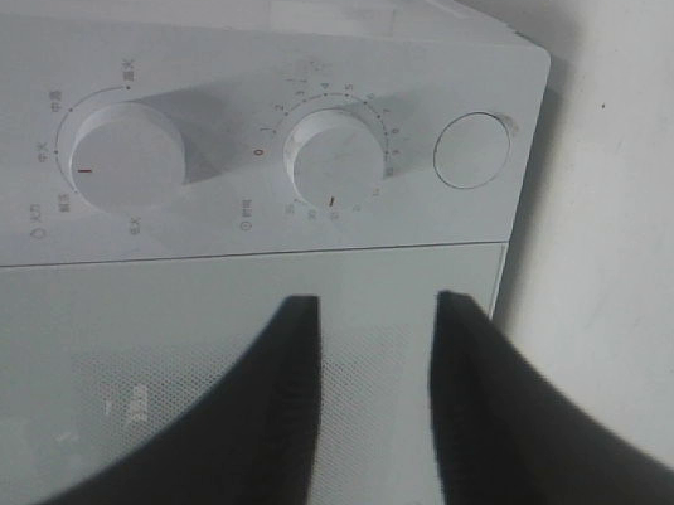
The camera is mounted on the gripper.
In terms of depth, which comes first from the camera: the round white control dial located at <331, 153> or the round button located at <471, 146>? round white control dial
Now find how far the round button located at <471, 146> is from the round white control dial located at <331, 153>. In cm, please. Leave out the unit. 6.8
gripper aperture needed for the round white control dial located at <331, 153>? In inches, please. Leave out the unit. 1.4
